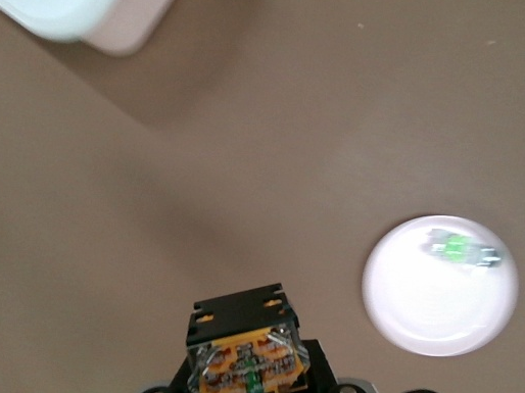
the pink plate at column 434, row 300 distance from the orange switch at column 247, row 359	18.1 inches
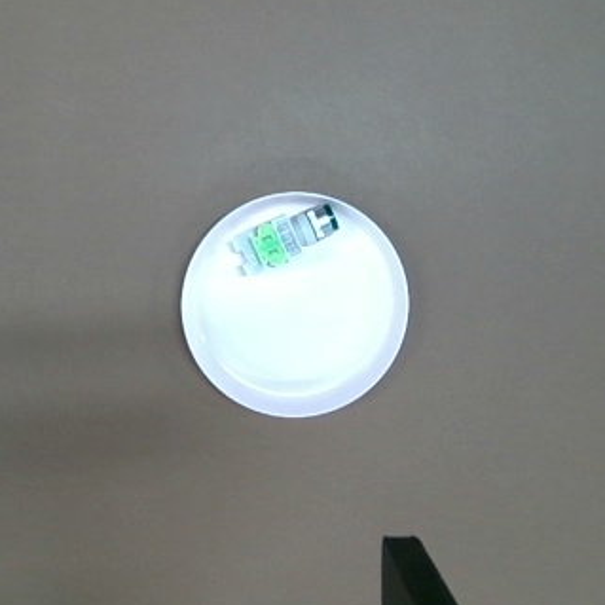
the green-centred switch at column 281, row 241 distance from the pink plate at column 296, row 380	4.8 inches
